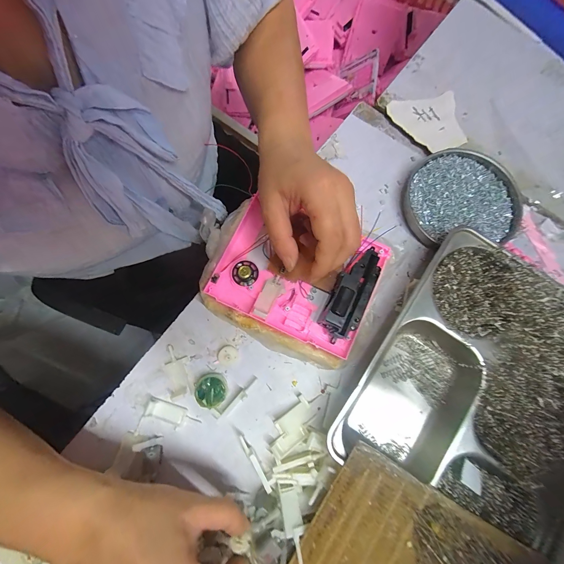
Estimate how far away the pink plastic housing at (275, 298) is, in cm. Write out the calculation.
Edges: (216, 250), (365, 312)
Physical size ~ 17.1 cm
Size in pixels = sqrt((365 - 216)**2 + (312 - 250)**2) = 161 px
Focal length ~ 280 px
Depth = focal length * physical size / size in pixels = 280 * 17.1 / 161 = 29.7 cm
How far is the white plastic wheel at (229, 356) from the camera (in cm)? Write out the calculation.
Edges: (217, 355), (238, 355)
Physical size ~ 2.5 cm
Size in pixels = 238 - 217 = 21 px
Depth = focal length * physical size / size in pixels = 280 * 2.5 / 21 = 33.3 cm
